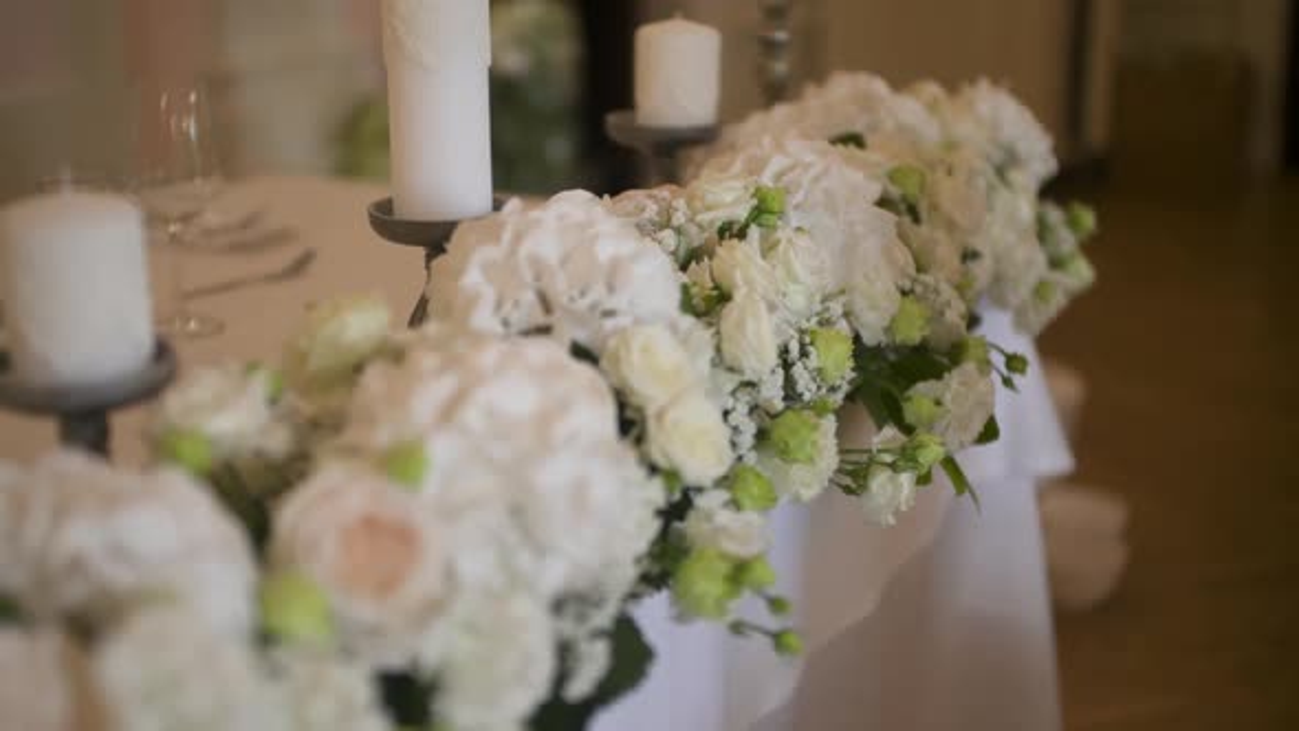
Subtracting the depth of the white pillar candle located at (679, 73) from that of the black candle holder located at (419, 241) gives -1.2 ft.
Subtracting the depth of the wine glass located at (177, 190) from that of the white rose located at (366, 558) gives -2.4 ft.
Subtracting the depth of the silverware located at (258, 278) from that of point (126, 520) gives -3.0 ft.
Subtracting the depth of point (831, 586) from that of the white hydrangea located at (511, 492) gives -1.8 ft.
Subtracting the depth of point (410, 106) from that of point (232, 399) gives -0.7 ft.
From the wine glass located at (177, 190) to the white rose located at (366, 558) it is 2.6 ft.
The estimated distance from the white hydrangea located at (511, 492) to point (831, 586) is 1.9 ft.
